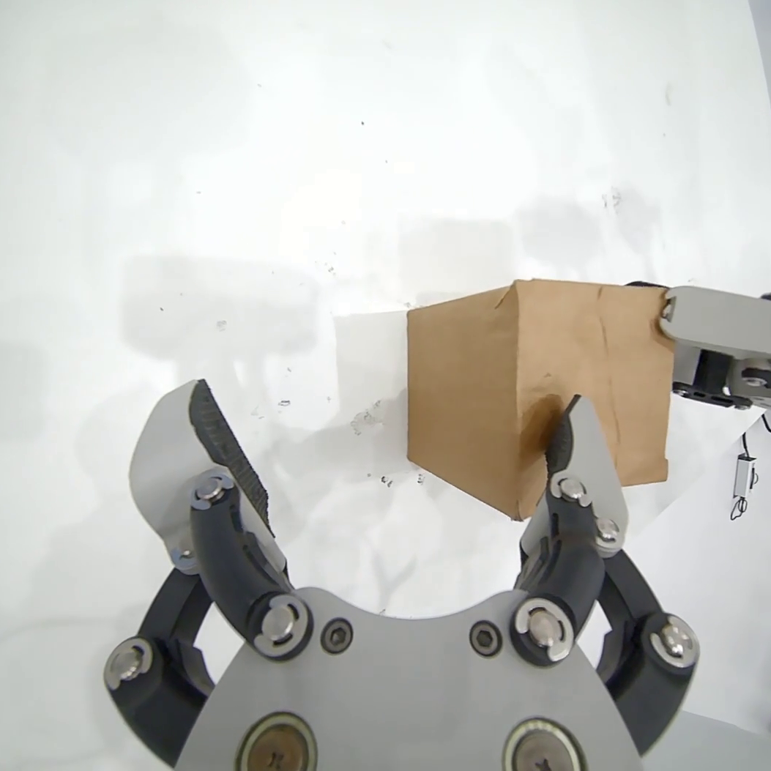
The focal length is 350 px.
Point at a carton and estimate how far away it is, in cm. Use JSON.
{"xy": [537, 378], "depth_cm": 11.6}
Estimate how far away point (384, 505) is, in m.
0.182
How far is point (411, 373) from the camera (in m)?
0.179
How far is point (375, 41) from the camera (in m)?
0.162
